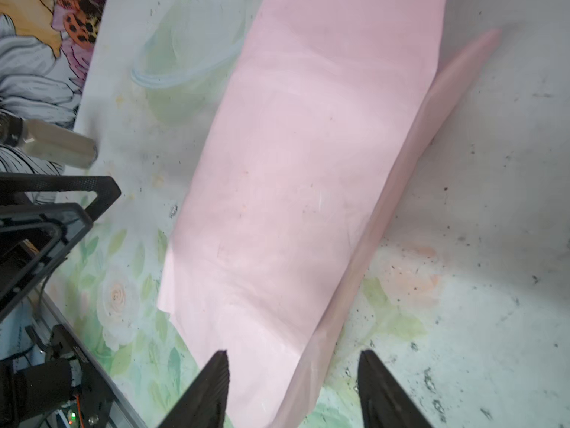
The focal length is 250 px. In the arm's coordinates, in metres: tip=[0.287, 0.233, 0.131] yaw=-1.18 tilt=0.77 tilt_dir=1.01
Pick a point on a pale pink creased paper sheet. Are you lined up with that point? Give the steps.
Pale pink creased paper sheet: at (313, 147)
Spot straight below the gripper: (334, 332)
Offset right in the picture ≈ -0.008 m
Offset up in the picture ≈ 0.099 m
Picture right, in the arm's axes = (cos(yaw), sin(yaw)) = (cos(-1.18), sin(-1.18)) = (0.381, -0.925)
Picture up, in the arm's axes = (-sin(yaw), cos(yaw)) = (0.925, 0.381)
Move = offset right × picture right + offset up × picture up = -0.008 × (0.381, -0.925) + 0.099 × (0.925, 0.381) = (0.089, 0.045) m
Target = tip + move = (0.287, 0.233) + (0.089, 0.045) = (0.376, 0.278) m
Length of the move = √(0.089² + 0.045²) = 0.100 m
Lined up (within 0.02 m)? 0.100 ≥ 0.02, so no
